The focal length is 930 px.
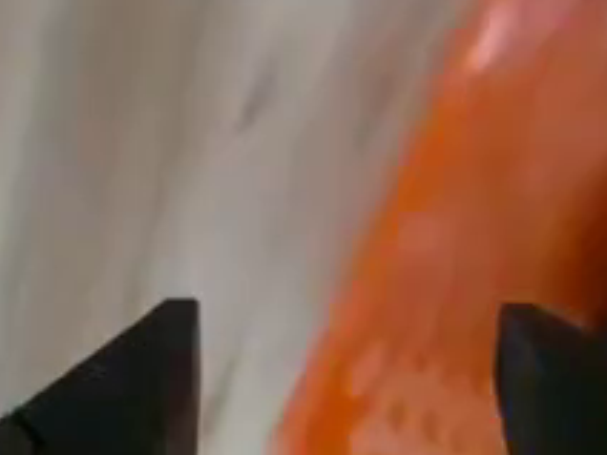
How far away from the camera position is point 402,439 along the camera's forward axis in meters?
0.21

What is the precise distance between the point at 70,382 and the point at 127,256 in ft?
0.44

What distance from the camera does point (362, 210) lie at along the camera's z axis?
0.710 feet

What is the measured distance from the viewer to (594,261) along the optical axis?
21.3 centimetres

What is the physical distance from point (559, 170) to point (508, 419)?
122mm

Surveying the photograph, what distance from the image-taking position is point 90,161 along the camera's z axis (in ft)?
0.69

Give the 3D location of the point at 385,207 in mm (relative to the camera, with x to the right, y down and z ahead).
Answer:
(18, -5, 216)

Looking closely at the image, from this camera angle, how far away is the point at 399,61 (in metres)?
0.21

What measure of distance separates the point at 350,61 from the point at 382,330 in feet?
0.20

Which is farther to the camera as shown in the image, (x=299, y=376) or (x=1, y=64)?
(x=299, y=376)

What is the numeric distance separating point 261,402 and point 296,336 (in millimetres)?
18

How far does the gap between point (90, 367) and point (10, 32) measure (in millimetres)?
137

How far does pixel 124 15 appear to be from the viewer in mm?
204

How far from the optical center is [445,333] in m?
0.22

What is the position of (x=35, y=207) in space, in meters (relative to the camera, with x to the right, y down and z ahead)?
(-0.062, -0.005, 0.212)

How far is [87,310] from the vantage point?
8.58 inches

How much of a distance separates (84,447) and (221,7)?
0.492ft

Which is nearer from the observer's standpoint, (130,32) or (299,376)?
(130,32)

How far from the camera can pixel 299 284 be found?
0.22 metres

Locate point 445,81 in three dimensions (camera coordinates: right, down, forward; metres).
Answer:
(0.031, -0.033, 0.210)
